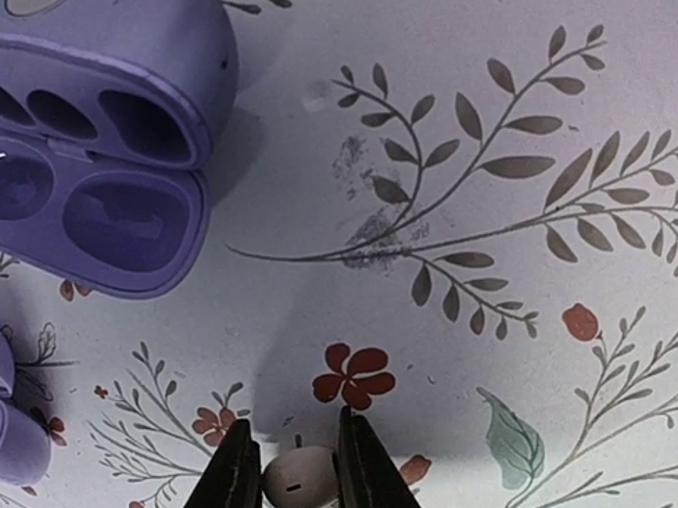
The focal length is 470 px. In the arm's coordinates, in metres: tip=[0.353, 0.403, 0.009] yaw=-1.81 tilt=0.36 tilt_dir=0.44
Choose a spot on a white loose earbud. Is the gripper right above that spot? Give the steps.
White loose earbud: at (301, 476)
Spot straight below the gripper: (297, 437)
Offset right in the picture ≈ 0.002 m
Offset up in the picture ≈ -0.005 m
Picture right, in the arm's axes = (cos(yaw), sin(yaw)) = (cos(-1.81), sin(-1.81)) = (-0.237, -0.972)
Picture up, in the arm's axes = (-sin(yaw), cos(yaw)) = (0.972, -0.237)
Move = offset right × picture right + offset up × picture up = 0.002 × (-0.237, -0.972) + (-0.005) × (0.972, -0.237) = (-0.005, -0.001) m
Goal = tip + move = (0.353, 0.403) + (-0.005, -0.001) = (0.348, 0.402) m
Length of the move = √((-0.005)² + (-0.001)²) = 0.005 m
Lined up (within 0.02 m)? 0.005 < 0.02, so yes
